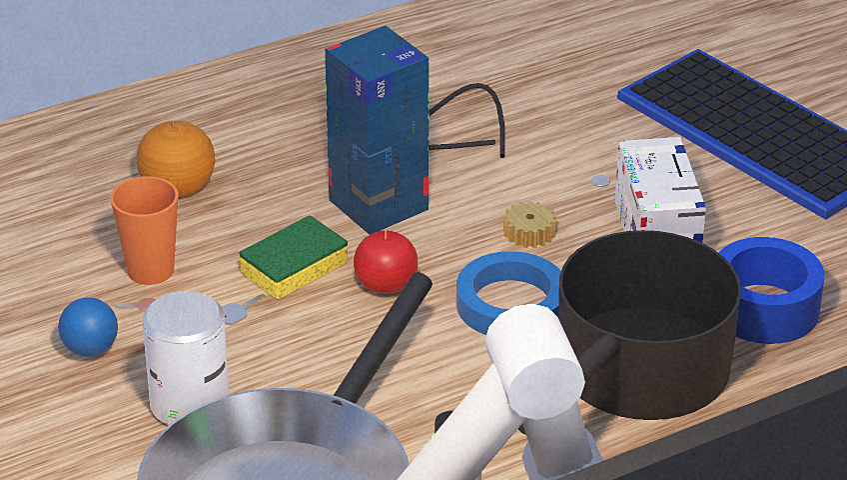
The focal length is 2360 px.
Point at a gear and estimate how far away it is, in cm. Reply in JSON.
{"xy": [529, 224], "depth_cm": 240.6}
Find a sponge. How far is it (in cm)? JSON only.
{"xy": [294, 257], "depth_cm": 234.9}
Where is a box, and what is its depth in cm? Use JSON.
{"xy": [378, 128], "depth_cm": 235.2}
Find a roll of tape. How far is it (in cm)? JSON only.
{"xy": [502, 271], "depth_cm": 235.7}
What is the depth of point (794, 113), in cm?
257.2
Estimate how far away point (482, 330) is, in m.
2.29
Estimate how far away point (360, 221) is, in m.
2.43
